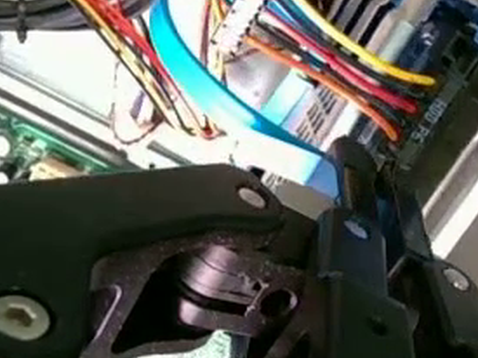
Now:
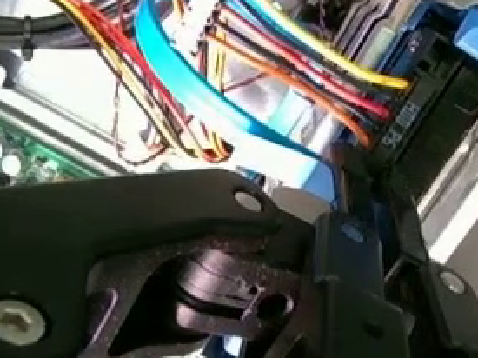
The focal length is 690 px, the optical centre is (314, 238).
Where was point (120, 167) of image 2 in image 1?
[110, 146]
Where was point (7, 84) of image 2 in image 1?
out of view
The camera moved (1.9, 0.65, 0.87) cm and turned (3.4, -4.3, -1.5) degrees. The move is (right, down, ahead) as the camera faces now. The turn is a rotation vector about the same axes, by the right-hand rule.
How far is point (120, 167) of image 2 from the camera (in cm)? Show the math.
Same point in image 1: (110, 146)
Lens distortion: small
Corrected for the turn = (110, 146) rotated by (-3.4, 4.3, 1.5) degrees = (168, 184)
Parallax in x = 168 − 120 = 48 px
Pixels from centre = 168 − 314 = -146 px
Depth = (focal length × move right − pixels from centre × move ahead) ÷ parallax = (690 × 1.9 − (-146) × 0.87) ÷ 48 = (1311 − (-127.02)) ÷ 48 = 1438.02 ÷ 48 = 30.0 cm
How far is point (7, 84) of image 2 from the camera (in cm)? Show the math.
Same point in image 1: out of view, so can't triangulate
Depth ≈ 29.7 cm
